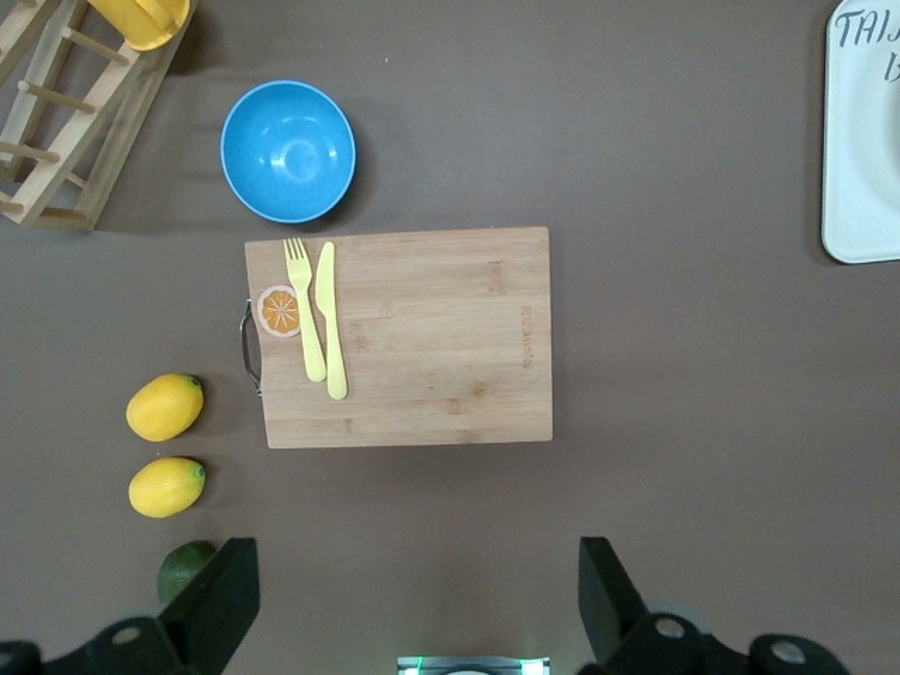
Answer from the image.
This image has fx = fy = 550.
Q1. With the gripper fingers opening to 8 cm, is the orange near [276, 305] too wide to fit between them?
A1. no

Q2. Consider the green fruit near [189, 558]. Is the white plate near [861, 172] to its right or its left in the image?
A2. right

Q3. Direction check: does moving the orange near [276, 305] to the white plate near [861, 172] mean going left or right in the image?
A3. right

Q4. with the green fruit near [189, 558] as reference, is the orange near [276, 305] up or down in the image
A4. up

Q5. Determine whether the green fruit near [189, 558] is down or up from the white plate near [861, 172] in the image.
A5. down

